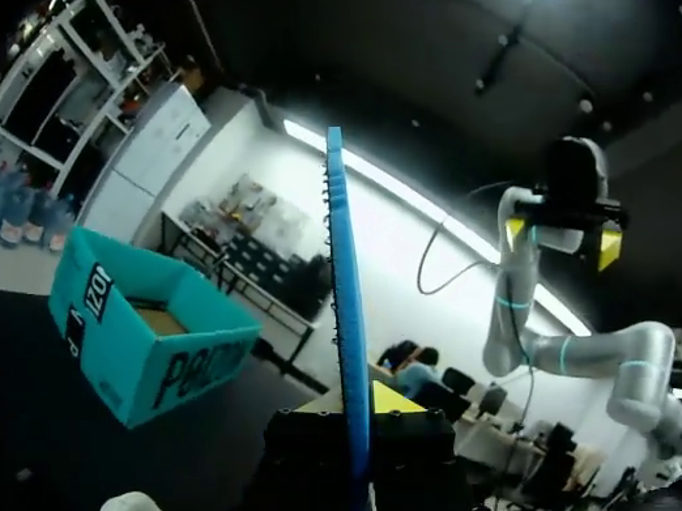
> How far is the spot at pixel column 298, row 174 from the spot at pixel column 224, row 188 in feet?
It comes to 3.5 ft.
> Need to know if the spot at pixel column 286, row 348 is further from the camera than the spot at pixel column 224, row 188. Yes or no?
no
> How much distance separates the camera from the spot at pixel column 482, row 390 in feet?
Its depth is about 9.1 ft.
